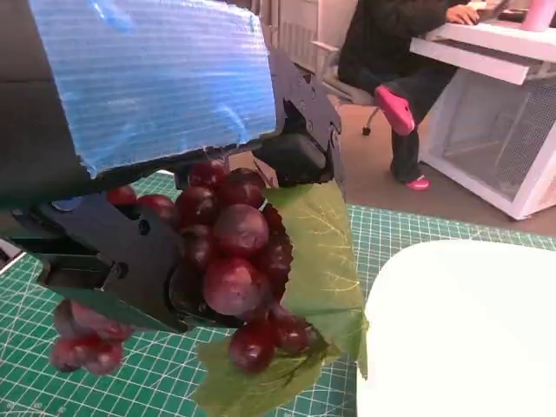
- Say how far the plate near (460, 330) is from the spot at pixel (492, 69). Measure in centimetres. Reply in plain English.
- Approximately 133.9 cm.
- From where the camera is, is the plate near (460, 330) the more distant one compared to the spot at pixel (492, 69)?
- No
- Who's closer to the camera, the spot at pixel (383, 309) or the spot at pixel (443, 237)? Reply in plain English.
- The spot at pixel (383, 309) is nearer the lens.
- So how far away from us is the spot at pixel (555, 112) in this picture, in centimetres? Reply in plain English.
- Somewhere near 133.5 cm.
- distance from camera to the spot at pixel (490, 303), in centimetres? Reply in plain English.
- Depth: 25.1 cm.
